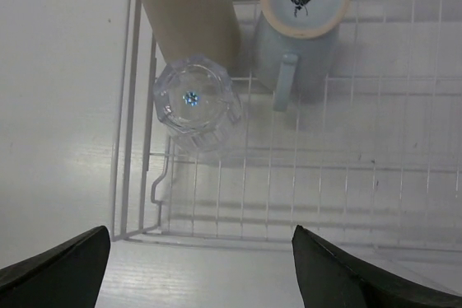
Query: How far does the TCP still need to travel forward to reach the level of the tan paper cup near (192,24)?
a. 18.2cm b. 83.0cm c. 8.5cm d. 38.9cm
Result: a
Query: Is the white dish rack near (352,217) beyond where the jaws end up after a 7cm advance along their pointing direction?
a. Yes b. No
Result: a
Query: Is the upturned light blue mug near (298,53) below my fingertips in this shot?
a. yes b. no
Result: b
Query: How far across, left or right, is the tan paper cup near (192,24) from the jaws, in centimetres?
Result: Left 1.1cm.
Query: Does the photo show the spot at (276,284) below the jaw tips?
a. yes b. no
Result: a
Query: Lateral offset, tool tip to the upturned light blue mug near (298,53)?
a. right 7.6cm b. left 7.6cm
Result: a
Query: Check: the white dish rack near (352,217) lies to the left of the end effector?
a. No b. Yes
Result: a
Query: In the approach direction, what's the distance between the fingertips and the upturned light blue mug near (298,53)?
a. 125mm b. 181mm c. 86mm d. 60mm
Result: b
